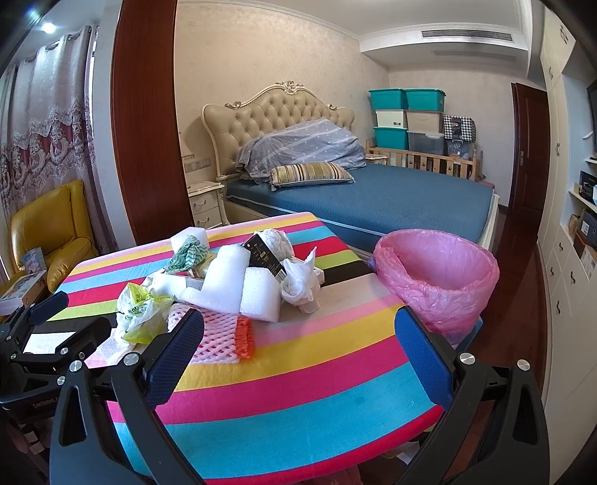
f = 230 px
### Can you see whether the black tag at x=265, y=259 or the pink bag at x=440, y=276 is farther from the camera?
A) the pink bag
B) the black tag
A)

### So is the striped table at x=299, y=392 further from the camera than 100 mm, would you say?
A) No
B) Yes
B)

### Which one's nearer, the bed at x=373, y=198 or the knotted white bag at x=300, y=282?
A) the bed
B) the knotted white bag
B)

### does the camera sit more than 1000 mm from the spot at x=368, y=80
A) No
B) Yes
B)

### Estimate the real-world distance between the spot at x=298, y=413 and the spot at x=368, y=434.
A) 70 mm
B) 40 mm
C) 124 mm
A)

